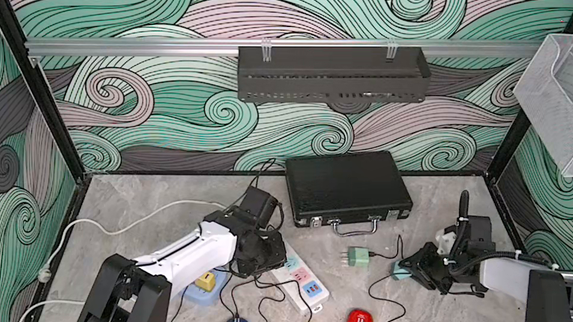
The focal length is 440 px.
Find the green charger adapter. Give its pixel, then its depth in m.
(354, 256), 1.031 m
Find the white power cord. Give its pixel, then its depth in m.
(43, 274), 1.051 m
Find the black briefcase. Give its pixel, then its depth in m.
(349, 204), 1.071 m
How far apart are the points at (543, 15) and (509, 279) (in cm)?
64.3
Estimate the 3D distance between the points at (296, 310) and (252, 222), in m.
0.290
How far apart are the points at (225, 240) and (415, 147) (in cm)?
77.5
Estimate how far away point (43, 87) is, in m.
1.044
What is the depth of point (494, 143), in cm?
120.7
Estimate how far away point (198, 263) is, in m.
0.612
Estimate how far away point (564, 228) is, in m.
0.997
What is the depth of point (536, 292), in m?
0.531
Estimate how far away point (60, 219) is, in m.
1.185
